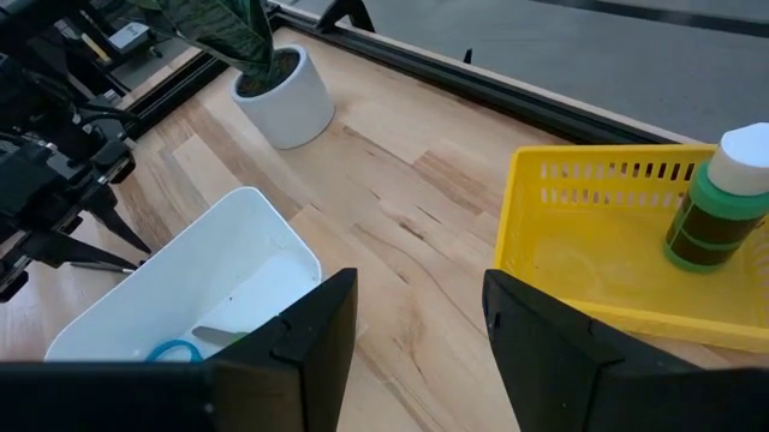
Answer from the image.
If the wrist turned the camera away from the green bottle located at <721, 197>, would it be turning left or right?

left

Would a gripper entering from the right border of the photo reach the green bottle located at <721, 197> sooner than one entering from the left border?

yes

